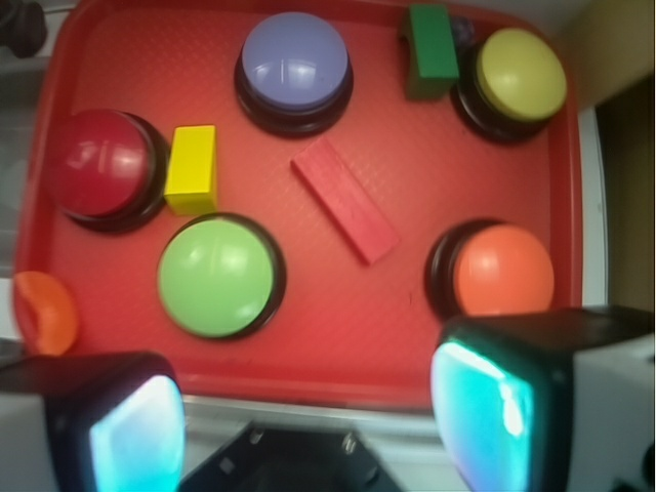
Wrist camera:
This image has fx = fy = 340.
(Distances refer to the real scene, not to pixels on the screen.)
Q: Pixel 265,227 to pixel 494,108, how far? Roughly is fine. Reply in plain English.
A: roughly 7 inches
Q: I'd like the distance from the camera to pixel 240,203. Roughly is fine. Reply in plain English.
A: Pixel 240,203 sits about 10 inches away.
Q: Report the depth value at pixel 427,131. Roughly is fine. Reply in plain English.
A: Maybe 10 inches.
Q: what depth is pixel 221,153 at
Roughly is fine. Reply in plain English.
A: Roughly 10 inches from the viewpoint.
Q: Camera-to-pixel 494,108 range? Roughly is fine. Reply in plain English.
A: 9 inches.
